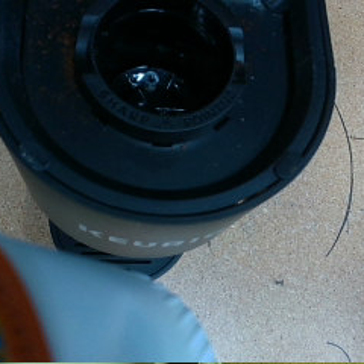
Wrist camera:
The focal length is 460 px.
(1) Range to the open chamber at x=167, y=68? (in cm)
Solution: Close to 20.0 cm.
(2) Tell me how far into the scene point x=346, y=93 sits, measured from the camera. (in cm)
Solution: Roughly 49.1 cm.
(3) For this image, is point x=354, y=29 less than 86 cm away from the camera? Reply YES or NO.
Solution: YES.
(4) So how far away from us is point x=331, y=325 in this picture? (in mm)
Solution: It's about 416 mm away.
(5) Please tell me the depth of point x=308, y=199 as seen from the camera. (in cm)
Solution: About 44.8 cm.
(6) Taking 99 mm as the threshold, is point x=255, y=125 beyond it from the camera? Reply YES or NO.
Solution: YES.
